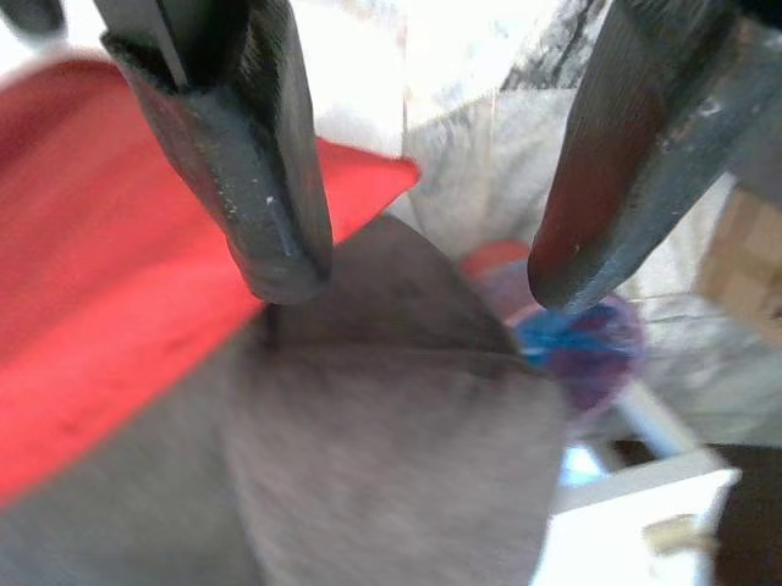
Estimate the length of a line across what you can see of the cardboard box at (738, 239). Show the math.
Actual size ≈ 24.7 cm
Edges: (738, 187), (738, 319)
Size in pixels = 319 - 187 = 132 px
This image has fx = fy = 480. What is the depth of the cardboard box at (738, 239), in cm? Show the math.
Distance = focal length × actual size / size in pixels = 480 × 24.7 / 132 = 89.8 cm
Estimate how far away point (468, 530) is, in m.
0.336
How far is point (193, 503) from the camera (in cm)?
45.9
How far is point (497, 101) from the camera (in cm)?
74.3
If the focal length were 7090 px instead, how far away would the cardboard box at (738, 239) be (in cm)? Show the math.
Distance = focal length × actual size / size in pixels = 7090 × 24.7 / 132 = 1326.7 cm
